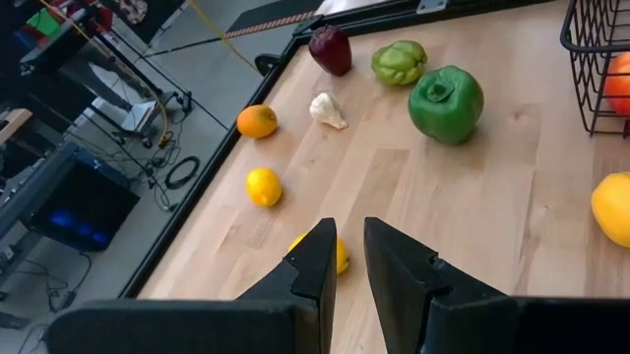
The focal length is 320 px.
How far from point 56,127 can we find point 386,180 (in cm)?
302.2

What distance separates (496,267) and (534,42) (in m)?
0.33

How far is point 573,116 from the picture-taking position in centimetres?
34.6

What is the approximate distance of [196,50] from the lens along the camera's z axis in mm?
4022

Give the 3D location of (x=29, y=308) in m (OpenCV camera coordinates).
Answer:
(-2.107, 0.934, 2.308)

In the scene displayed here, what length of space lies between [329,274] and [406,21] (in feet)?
2.04

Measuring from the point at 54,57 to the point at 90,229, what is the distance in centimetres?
135.1

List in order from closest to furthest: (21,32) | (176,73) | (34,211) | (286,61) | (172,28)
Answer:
(286,61) < (34,211) < (21,32) < (176,73) < (172,28)

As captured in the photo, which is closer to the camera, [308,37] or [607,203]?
[607,203]

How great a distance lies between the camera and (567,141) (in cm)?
33.3

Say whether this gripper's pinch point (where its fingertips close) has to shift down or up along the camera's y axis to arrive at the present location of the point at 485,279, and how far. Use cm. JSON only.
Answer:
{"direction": "down", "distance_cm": 7.3}

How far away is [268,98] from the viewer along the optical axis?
0.67 meters

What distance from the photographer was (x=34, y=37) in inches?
94.68

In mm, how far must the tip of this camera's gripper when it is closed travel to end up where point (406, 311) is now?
43

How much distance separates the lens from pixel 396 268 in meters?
0.07

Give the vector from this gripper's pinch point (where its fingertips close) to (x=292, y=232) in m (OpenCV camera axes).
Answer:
(-0.044, 0.052, 0.323)

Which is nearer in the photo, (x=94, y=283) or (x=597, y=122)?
(x=597, y=122)

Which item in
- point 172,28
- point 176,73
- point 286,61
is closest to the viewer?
point 286,61

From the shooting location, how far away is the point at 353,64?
0.60 m

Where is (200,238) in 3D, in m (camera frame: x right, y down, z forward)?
(-0.189, 0.094, 0.514)

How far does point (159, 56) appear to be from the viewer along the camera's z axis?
4360mm

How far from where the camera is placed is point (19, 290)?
2.51m

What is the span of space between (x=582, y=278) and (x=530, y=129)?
0.566 feet

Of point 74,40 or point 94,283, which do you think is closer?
point 94,283

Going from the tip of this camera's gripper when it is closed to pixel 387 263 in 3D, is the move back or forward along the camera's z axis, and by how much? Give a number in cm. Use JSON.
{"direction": "back", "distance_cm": 3.0}

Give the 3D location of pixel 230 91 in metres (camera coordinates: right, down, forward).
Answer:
(-0.789, -0.805, 2.892)

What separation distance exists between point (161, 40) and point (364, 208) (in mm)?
5509
